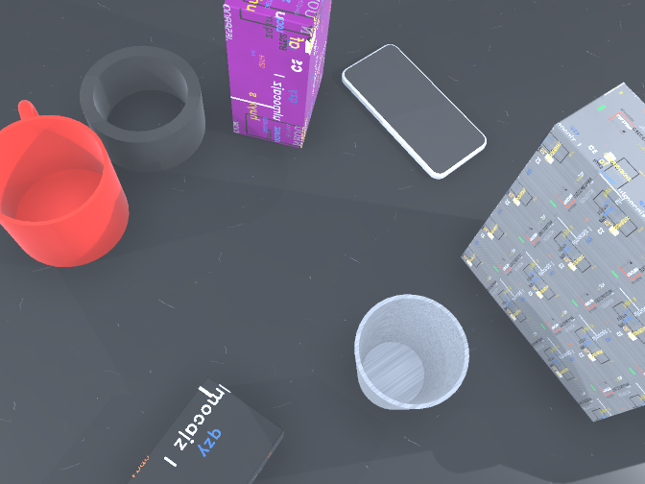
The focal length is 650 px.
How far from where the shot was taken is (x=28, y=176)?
1.780 feet

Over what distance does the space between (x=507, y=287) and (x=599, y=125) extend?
17.9 cm

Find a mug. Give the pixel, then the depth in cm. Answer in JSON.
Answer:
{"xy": [51, 187], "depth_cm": 55.5}

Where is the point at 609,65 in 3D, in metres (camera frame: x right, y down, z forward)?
(0.297, -0.182, 0.663)

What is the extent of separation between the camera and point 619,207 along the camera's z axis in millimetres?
364

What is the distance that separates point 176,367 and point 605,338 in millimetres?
316

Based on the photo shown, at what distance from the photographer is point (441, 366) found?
485mm

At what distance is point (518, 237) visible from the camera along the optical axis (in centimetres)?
46.9

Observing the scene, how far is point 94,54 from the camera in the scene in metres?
0.617

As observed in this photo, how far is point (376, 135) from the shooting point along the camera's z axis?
0.606 meters

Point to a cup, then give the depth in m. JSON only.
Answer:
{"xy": [410, 353], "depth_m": 0.521}

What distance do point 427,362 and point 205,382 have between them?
0.172m

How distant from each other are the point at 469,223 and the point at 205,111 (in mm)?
261

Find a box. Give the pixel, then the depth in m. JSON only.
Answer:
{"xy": [630, 262], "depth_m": 0.380}

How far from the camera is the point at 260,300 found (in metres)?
0.534

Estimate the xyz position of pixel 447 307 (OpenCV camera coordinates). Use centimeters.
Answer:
(10.5, 5.5, 54.3)

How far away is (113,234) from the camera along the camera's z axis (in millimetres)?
530
